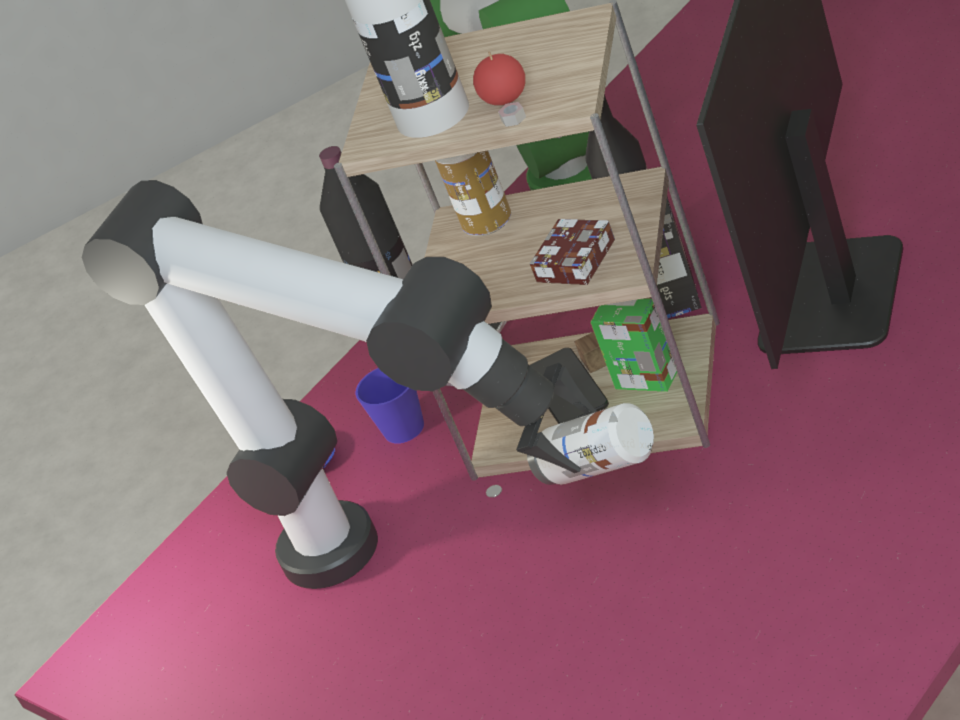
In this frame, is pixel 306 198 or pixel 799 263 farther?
pixel 306 198

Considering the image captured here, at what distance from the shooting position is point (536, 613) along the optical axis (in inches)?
100.18

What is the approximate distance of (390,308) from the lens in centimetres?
224.5

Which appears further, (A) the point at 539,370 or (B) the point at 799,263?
(A) the point at 539,370

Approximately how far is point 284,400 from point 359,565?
0.231 m

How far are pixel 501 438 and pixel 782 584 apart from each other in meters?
0.481

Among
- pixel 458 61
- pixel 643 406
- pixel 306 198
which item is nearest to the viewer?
pixel 458 61

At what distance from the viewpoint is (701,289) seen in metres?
2.812

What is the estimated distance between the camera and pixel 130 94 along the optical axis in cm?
516.1

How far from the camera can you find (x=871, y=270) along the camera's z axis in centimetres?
281.6

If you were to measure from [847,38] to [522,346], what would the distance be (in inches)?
30.48

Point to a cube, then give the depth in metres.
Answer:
(590,352), 2.805 metres

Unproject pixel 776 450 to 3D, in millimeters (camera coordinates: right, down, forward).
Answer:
(362, 111, 2627)

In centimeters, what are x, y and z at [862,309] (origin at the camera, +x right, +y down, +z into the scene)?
(49.1, -6.5, 276.2)

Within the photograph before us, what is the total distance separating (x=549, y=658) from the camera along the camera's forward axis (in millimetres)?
2482

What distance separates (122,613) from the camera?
278.3 centimetres

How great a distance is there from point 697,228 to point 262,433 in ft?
2.535

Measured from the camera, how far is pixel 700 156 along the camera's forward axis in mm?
3155

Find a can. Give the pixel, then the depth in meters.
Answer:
[475, 192], 2.658 meters
